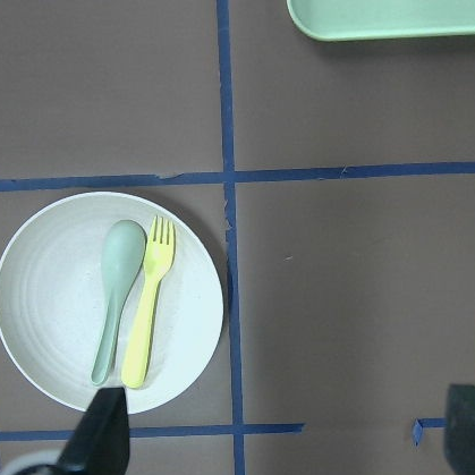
To line the gripper up with the fork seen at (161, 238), it should move 93 mm to the left and 3 mm up.
To be level with the plate seen at (48, 283), the gripper must still advance 314 mm.
Horizontally, the plate seen at (48, 283) is offset from the gripper to the left.
In this image, the depth of the fork is roughly 460 mm.
